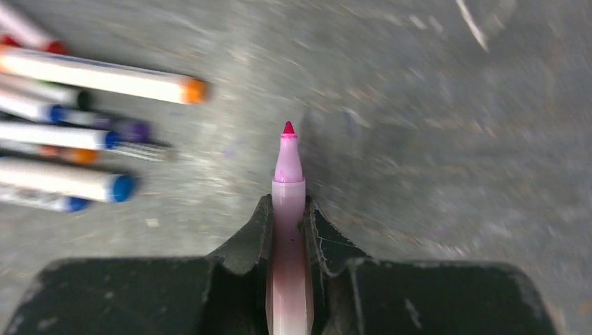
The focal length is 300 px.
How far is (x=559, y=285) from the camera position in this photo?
0.143 meters

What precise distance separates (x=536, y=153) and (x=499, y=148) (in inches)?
0.59

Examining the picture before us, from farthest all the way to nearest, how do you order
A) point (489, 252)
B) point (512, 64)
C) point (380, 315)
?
point (489, 252)
point (512, 64)
point (380, 315)

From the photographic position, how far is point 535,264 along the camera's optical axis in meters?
0.142

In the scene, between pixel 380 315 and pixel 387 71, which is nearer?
pixel 380 315

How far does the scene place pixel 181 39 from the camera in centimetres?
14.2

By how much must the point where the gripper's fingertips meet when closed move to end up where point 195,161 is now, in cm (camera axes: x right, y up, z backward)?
(-5.0, 2.0, -1.0)

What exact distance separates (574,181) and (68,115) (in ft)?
0.787

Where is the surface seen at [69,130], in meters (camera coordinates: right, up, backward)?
(-0.113, 0.019, -0.150)

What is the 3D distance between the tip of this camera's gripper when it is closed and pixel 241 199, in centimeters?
2.9

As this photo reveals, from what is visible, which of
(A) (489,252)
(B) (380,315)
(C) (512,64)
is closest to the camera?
(B) (380,315)

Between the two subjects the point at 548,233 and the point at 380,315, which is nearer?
the point at 380,315

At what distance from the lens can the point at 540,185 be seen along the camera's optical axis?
0.432 feet

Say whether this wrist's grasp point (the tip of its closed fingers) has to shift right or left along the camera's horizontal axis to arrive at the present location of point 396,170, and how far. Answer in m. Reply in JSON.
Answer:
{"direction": "right", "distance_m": 0.049}

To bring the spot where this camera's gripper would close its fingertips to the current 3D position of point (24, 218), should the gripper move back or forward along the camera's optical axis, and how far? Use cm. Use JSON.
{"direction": "forward", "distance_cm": 4.4}

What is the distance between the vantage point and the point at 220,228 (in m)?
0.168

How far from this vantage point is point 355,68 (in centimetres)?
13.2

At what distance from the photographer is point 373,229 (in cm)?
15.2

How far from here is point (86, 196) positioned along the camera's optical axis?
164mm

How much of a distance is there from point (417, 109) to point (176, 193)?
0.131 meters

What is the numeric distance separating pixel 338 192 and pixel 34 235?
0.200 metres

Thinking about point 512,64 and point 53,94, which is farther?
point 53,94

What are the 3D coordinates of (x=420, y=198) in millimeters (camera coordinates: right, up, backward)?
(60, -14, -143)

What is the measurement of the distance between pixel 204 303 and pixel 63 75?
0.536ft

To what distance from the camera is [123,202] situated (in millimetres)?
175

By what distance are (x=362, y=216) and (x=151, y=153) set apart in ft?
0.379

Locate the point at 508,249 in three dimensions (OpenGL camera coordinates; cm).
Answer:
(10.2, -3.9, -14.3)
